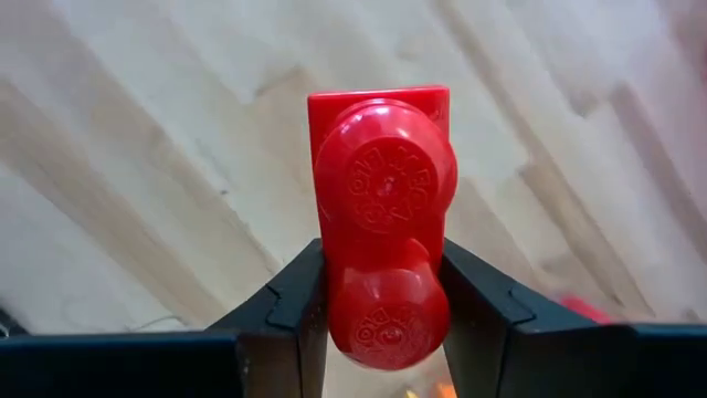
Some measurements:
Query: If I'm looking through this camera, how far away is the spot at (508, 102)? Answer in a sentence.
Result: It's roughly 0.240 m from the lens.
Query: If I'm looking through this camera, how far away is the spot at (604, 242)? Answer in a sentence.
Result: It's roughly 0.265 m from the lens.
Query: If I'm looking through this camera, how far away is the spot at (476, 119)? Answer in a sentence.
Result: It's roughly 0.239 m from the lens.
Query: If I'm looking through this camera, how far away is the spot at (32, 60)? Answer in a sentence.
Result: It's roughly 0.197 m from the lens.
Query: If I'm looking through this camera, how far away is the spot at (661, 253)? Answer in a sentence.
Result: It's roughly 0.274 m from the lens.
